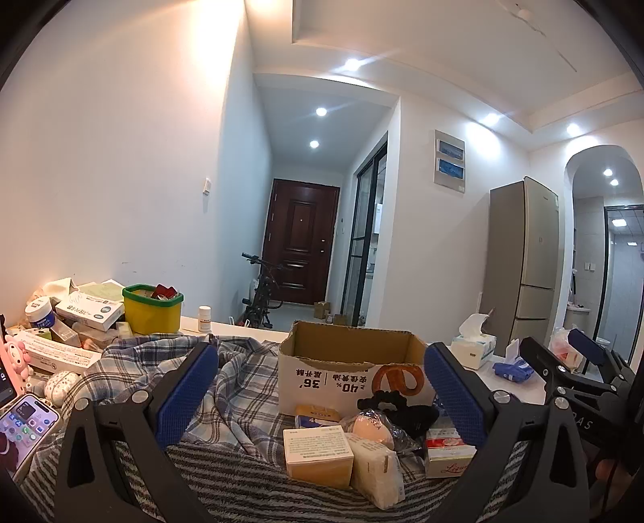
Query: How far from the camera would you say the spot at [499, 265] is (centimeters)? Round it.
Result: Approximately 163 cm.
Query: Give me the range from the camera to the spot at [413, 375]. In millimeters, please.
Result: Approximately 272 mm.
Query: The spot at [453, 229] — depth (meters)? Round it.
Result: Approximately 1.75 m.
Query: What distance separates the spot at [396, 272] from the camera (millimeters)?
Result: Approximately 1729 mm.
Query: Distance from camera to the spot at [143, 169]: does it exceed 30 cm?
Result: Yep.
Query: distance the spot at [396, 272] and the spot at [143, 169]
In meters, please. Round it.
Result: Approximately 1.63 m.
